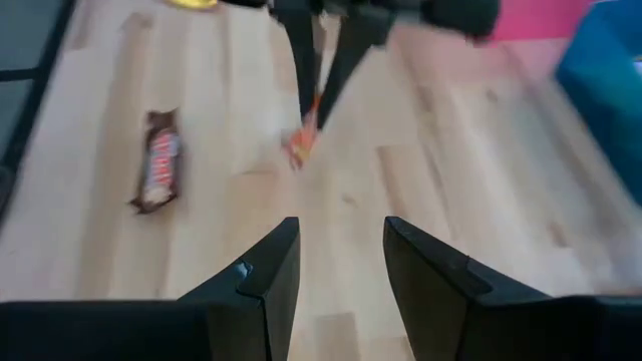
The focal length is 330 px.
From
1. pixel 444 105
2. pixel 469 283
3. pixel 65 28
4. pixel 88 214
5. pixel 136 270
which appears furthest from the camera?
pixel 65 28

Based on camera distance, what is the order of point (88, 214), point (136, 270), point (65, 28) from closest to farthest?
point (136, 270), point (88, 214), point (65, 28)

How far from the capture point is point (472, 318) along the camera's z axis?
0.198 ft

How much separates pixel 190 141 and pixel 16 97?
7.63 inches

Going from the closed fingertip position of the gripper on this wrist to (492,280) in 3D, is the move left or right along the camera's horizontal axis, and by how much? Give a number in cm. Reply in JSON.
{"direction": "right", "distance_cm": 2.5}

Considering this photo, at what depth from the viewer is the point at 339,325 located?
22.9 cm

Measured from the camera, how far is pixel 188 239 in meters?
0.259

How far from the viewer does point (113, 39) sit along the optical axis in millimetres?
367

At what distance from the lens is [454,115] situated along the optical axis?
31.2cm

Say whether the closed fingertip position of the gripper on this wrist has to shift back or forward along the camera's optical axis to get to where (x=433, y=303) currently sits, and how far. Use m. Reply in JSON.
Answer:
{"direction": "back", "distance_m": 0.034}

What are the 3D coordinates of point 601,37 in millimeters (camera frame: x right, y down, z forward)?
(235, -117, 270)

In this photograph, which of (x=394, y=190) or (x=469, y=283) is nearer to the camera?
(x=469, y=283)

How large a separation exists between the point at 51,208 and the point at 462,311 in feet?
1.073

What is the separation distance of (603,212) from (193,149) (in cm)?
35.2

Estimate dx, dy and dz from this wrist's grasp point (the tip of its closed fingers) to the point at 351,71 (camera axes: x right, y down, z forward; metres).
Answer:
(0.010, -0.087, 0.102)

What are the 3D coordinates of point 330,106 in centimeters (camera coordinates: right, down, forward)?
(0.7, -4.8, 22.0)

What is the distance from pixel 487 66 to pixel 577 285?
221mm

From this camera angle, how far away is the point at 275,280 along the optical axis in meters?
0.065

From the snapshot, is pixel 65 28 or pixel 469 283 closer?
pixel 469 283

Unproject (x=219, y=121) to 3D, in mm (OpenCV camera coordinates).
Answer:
(-95, -54, 311)

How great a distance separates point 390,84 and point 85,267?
0.310 metres

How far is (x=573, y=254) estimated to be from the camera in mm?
249

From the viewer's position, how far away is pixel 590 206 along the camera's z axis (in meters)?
0.267

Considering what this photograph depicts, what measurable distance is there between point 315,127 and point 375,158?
8.5 cm

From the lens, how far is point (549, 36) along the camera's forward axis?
355mm

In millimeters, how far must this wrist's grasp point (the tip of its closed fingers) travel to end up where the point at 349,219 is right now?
157

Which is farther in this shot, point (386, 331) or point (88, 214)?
point (88, 214)
